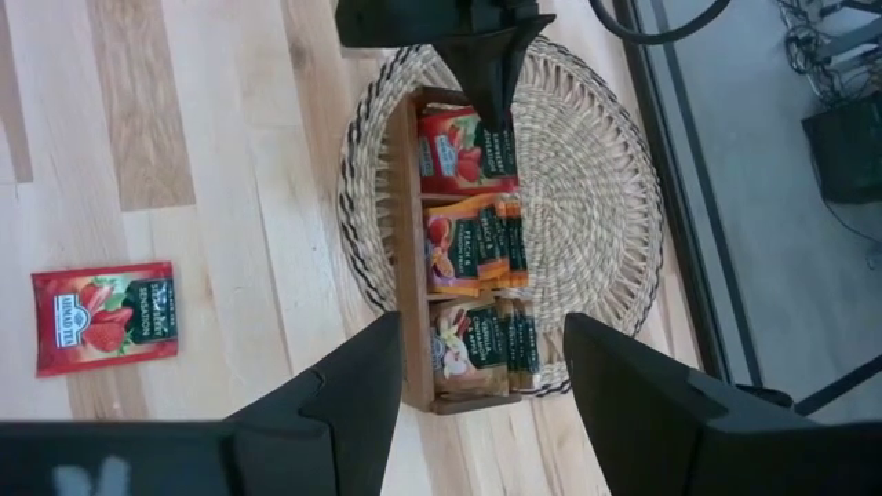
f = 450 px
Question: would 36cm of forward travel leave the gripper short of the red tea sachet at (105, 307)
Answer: Nope.

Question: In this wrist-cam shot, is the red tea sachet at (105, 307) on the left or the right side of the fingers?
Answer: Left.

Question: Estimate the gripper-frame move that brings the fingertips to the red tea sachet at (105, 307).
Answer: Left: 23.1cm, down: 8.1cm, forward: 16.1cm.

